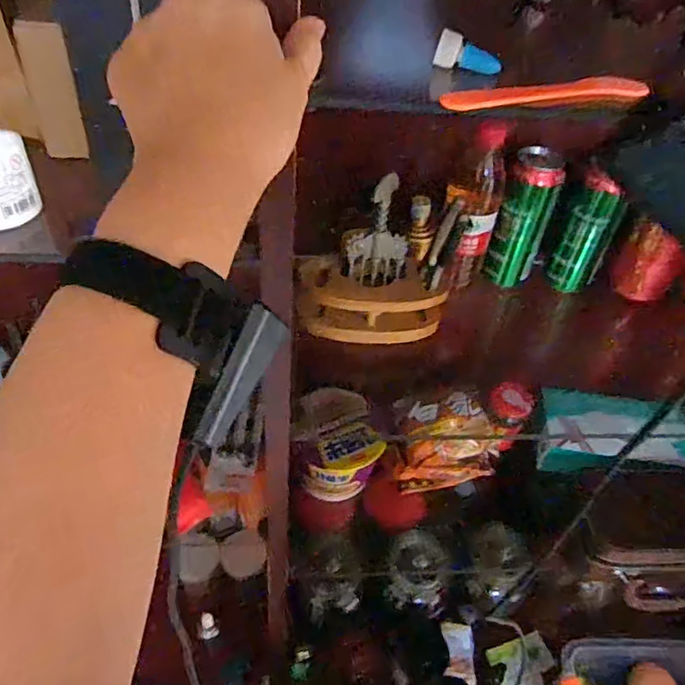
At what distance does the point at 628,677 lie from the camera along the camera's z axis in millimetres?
925

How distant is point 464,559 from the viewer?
1.017 meters

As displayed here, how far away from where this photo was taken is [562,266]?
702mm

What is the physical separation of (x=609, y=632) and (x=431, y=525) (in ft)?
1.091

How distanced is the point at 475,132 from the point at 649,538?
71.3cm

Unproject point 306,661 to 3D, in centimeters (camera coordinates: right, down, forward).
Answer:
(-5.8, 51.6, 92.6)

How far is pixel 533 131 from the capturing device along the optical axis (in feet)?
1.952

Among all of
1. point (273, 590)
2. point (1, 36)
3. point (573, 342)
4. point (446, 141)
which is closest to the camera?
point (1, 36)

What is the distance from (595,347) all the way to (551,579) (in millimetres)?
428

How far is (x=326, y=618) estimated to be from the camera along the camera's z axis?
0.952 metres

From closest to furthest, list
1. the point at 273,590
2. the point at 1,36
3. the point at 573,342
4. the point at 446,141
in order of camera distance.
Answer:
the point at 1,36
the point at 446,141
the point at 573,342
the point at 273,590

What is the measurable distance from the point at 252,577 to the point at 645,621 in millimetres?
648

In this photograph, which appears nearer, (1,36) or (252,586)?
(1,36)

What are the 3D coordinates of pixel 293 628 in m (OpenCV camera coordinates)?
(-0.081, 0.476, 0.951)

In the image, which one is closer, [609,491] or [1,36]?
[1,36]

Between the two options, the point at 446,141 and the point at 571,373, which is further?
the point at 571,373

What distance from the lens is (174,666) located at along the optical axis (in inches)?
35.43

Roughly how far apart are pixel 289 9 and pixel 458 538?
0.932 meters

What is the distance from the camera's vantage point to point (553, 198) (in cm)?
64.1

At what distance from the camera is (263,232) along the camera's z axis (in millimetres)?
632

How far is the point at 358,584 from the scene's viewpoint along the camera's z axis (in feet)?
3.192

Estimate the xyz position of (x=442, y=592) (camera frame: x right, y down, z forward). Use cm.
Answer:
(17.3, 43.5, 99.5)

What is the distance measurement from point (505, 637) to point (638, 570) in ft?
0.822
